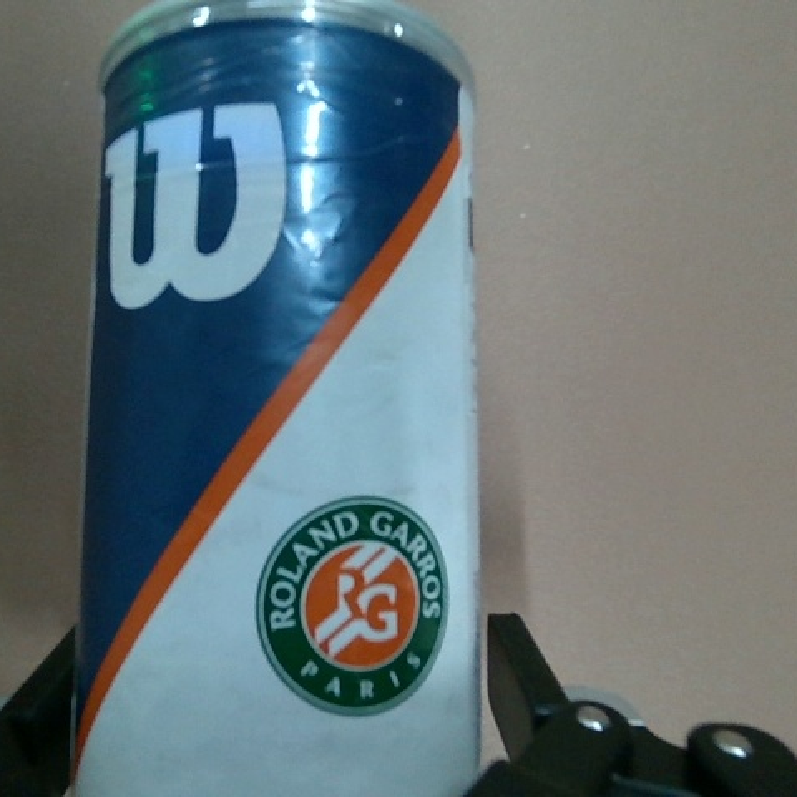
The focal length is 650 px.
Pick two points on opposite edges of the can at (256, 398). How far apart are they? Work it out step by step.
True size ≈ 6.7 cm
Endpoints: (90, 398), (474, 398)
Apparent size = 474 - 90 = 384 px
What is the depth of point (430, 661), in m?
0.11
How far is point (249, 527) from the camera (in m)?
0.10
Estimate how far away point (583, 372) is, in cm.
17.9
